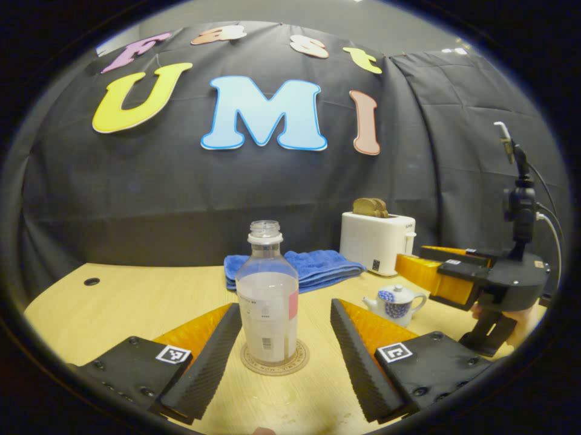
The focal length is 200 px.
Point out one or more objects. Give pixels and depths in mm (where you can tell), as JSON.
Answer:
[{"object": "clear water bottle", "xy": [268, 296]}, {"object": "round coaster", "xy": [276, 370]}, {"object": "teapot", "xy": [396, 302], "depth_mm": 219}]

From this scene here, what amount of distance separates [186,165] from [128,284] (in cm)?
40.3

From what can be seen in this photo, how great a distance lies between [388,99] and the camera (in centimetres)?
61.3

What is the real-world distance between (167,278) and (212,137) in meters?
0.455

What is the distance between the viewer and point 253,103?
47.4 cm

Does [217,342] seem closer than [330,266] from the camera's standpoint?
Yes

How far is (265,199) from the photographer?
52.0 cm

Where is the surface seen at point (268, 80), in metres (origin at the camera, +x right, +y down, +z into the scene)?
(-0.066, -0.517, 0.482)

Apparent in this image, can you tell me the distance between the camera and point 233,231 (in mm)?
509

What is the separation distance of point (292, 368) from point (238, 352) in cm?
8.4

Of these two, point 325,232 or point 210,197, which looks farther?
point 325,232

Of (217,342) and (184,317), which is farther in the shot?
(184,317)

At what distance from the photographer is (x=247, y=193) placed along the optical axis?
1.658 feet

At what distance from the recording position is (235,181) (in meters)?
0.493

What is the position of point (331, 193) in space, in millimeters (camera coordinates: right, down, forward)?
(127, -86, 577)

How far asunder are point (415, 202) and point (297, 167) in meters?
0.504

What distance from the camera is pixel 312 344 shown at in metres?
0.228

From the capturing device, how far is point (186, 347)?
2.69 inches
